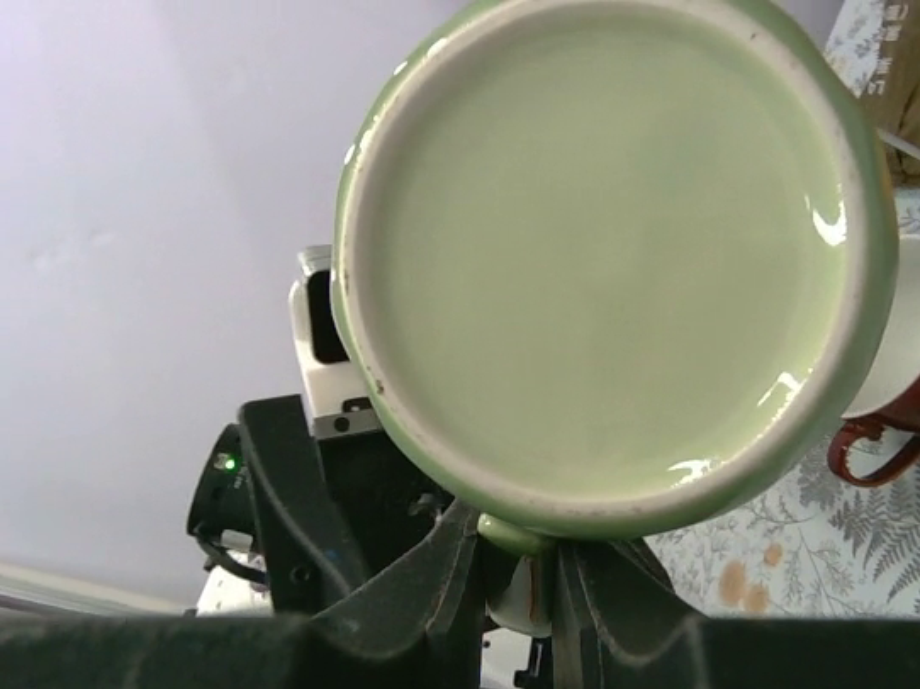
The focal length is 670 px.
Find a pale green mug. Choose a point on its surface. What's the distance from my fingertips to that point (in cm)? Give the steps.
Where the fingertips would meet: pixel (520, 500), depth ≈ 14.9 cm
Pale green mug: pixel (615, 241), depth ≈ 8.8 cm
Ahead = object depth − fingertip depth = 8.8 − 14.9 = -6.1 cm
Right of the fingertips ≈ 1.3 cm
Down from the fingertips ≈ -4.2 cm
Straight-line distance = √(ahead² + right² + down²) = √((-6.1)² + 1.3² + (-4.2)²) = 7.5 cm
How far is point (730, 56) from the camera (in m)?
0.082
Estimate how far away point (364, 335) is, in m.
0.094
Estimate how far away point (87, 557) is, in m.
0.809
